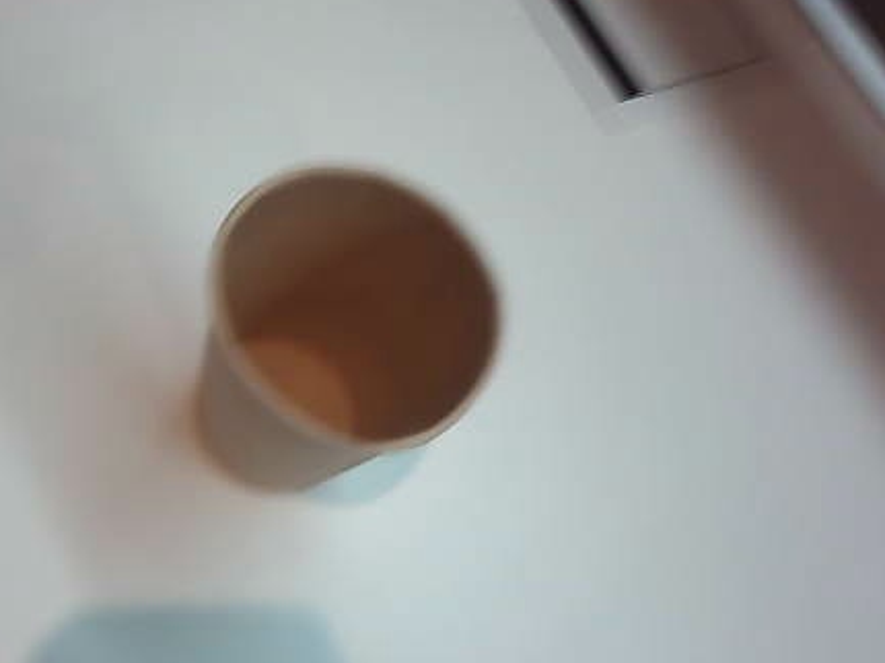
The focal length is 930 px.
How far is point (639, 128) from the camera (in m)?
0.403
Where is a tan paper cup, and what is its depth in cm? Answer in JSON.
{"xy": [346, 328], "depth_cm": 29.8}
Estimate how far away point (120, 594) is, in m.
0.271
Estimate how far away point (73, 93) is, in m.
0.332
